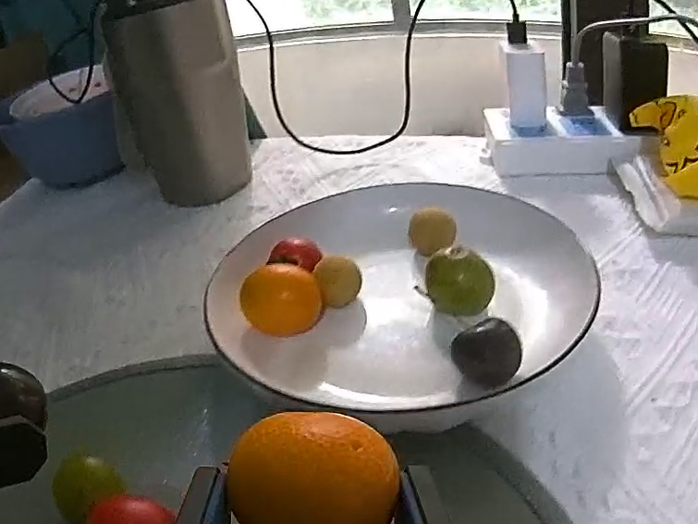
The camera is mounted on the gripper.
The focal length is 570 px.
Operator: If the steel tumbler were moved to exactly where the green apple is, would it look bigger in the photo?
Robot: yes
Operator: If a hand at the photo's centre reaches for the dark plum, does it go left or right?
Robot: right
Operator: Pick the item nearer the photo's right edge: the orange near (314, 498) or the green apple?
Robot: the green apple
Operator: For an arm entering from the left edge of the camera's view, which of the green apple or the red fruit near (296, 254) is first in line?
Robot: the red fruit
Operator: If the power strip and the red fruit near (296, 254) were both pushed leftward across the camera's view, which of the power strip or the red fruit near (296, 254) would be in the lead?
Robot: the red fruit
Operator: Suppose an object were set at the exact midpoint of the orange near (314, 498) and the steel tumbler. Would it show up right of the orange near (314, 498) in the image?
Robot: no
